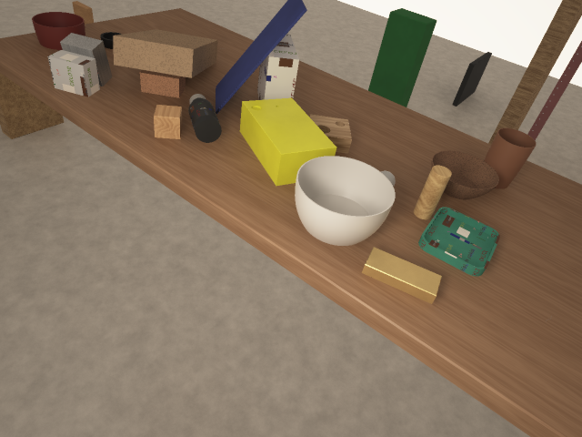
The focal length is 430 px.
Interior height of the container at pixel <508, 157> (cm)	8.4
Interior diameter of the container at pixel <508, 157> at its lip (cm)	6.0
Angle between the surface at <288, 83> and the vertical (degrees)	0
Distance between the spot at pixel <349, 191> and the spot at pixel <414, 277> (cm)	17.1
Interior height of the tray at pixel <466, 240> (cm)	1.1
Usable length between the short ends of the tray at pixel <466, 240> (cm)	9.7
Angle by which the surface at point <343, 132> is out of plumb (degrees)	90
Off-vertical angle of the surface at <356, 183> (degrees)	13
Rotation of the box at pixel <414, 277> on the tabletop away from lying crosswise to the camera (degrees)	26
